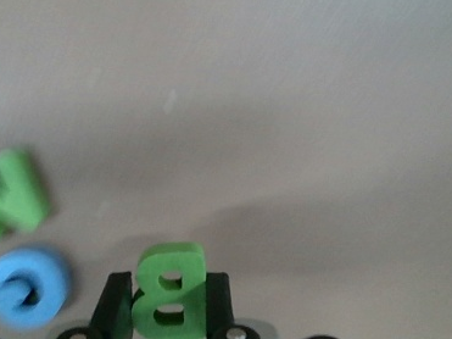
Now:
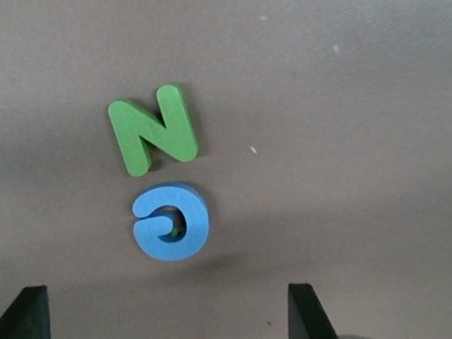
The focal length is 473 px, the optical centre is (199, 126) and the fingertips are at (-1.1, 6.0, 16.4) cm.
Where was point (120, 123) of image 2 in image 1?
out of view
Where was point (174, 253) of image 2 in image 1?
[31, 320]
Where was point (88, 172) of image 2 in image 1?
out of view
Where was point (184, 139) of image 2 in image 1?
[31, 205]
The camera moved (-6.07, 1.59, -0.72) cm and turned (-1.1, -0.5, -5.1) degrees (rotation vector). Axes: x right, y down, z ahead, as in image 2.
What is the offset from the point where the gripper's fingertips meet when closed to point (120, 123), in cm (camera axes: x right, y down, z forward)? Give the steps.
Match in image 1: out of view, so can't triangulate
Depth ~ 18.7 cm
Right of the camera = (x - centre x) * depth / focal length = (120 - 199) * 18.7 / 473 = -3.1 cm
Down from the camera = (y - centre y) * depth / focal length = (123 - 126) * 18.7 / 473 = -0.1 cm
From the fingertips = (right, down, depth) - fingertips = (-3.1, -0.1, 18.7) - (-1.1, 6.0, 16.4) = (-2.0, -6.1, 2.3) cm
If I closed now, would that point be between the fingertips? no
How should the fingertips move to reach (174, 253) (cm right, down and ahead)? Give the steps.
Match in image 1: (31, 320)
Lens distortion: small
Corrected for the turn = (31, 320) rotated by (1.1, 0.5, 5.1) degrees = (21, 294)
Parallax in x = 21 - 174 = -153 px
Pixels from centre = 21 - 199 = -178 px
Depth = (focal length * move right - pixels from centre * move ahead) / parallax = (473 * (-6.07) - (-178) * (-0.72)) / (-153) = (-2871.11 - 128.16) / (-153) = -2999.27 / (-153) = 19.6 cm
Right of the camera = (x - centre x) * depth / focal length = (174 - 199) * 19.6 / 473 = -1.0 cm
Down from the camera = (y - centre y) * depth / focal length = (253 - 126) * 19.6 / 473 = 5.3 cm
From the fingertips = (right, down, depth) - fingertips = (-1.0, 5.3, 19.6) - (-1.1, 6.0, 16.4) = (0.1, -0.7, 3.2) cm
If I closed now, would that point be between the fingertips? no
